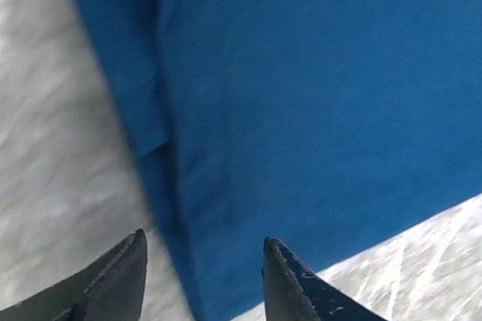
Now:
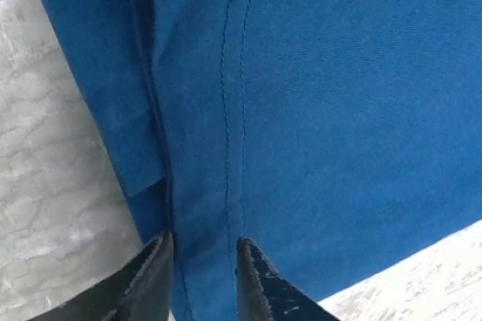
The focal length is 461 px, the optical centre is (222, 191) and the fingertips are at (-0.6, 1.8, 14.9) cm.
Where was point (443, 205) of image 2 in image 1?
[431, 183]
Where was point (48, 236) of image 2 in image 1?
[63, 197]
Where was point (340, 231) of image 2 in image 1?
[334, 203]
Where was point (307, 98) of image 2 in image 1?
[297, 73]
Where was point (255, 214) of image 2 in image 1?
[252, 181]
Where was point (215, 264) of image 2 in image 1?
[216, 231]
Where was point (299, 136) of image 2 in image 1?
[291, 109]
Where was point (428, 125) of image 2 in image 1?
[412, 104]
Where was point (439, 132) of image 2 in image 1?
[423, 112]
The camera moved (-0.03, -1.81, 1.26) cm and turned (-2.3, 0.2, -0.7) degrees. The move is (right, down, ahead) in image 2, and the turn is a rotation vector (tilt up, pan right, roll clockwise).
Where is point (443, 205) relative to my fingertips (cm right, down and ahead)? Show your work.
Match in image 1: (431, 183)
Lens distortion: small
Without the rotation = (431, 183) rotated by (2.3, -0.2, 0.7) degrees = (430, 167)
Disparity in y = 167 - 205 = -38 px
Pixels from centre = 167 - 191 = -24 px
Depth = (focal length * move down - pixels from centre * move ahead) / disparity = (461 * (-1.81) - (-24) * 1.26) / (-38) = (-834.41 - (-30.24)) / (-38) = -804.17 / (-38) = 21.2 cm
Right of the camera = (x - centre x) * depth / focal length = (443 - 222) * 21.2 / 461 = 10.2 cm
Down from the camera = (y - centre y) * depth / focal length = (205 - 191) * 21.2 / 461 = 0.6 cm
From the fingertips = (right, down, depth) - fingertips = (10.2, 0.6, 21.2) - (-0.6, 1.8, 14.9) = (10.8, -1.2, 6.3) cm
Between the fingers? no
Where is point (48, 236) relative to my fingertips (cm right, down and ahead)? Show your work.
Match in image 1: (63, 197)
Lens distortion: small
Without the rotation = (63, 197) rotated by (2.3, -0.2, 0.7) degrees = (61, 177)
Disparity in y = 177 - 236 = -59 px
Pixels from centre = 177 - 191 = -14 px
Depth = (focal length * move down - pixels from centre * move ahead) / disparity = (461 * (-1.81) - (-14) * 1.26) / (-59) = (-834.41 - (-17.64)) / (-59) = -816.77 / (-59) = 13.8 cm
Right of the camera = (x - centre x) * depth / focal length = (48 - 222) * 13.8 / 461 = -5.2 cm
Down from the camera = (y - centre y) * depth / focal length = (236 - 191) * 13.8 / 461 = 1.3 cm
From the fingertips = (right, down, depth) - fingertips = (-5.2, 1.3, 13.8) - (-0.6, 1.8, 14.9) = (-4.6, -0.5, -1.1) cm
Between the fingers? maybe
